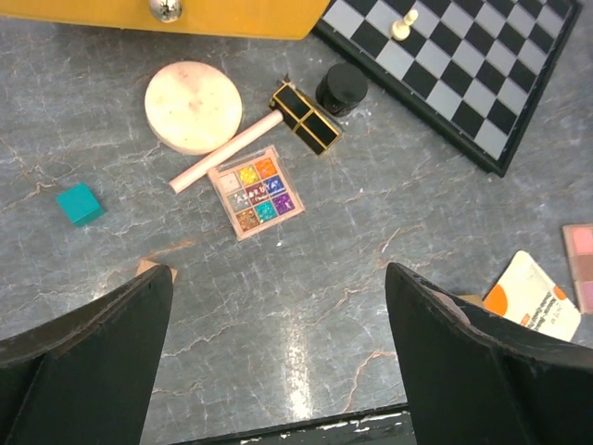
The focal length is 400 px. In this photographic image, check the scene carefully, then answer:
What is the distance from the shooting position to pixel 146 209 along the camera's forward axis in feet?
1.14

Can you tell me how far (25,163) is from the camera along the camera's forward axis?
1.068 ft

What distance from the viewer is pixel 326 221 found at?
15.73 inches

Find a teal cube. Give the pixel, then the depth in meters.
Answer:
(81, 205), 0.310 meters

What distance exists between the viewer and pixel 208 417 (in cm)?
33.1

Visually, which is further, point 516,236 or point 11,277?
point 516,236

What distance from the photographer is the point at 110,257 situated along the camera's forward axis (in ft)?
1.09

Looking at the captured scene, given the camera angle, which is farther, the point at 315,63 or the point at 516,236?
the point at 516,236

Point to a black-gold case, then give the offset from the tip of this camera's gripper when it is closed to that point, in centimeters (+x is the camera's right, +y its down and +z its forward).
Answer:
(304, 117), offset (1.5, -12.1, 24.1)

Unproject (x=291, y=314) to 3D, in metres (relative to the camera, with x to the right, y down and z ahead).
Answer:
(-0.005, 0.085, 0.370)

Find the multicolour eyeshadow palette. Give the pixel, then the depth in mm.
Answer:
(258, 192), 374 mm

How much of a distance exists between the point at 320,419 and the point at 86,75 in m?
0.38

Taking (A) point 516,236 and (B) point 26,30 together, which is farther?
(A) point 516,236

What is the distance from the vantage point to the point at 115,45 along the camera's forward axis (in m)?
0.37

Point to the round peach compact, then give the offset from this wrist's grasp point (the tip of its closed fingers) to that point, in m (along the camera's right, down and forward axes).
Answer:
[193, 106], offset (-0.088, -0.127, 0.218)

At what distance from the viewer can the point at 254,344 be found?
1.164 feet

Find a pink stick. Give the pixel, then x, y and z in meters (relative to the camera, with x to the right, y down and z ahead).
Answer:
[227,151], at (-0.064, -0.066, 0.370)

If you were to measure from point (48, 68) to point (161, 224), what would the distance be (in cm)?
17.2

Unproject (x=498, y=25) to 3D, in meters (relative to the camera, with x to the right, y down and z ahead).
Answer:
(0.249, -0.243, 0.500)

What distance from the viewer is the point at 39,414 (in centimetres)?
6.6

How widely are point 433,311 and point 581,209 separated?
52.2 cm

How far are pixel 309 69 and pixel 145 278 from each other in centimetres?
36.0

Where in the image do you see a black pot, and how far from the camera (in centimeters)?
(341, 85), 39.9 centimeters
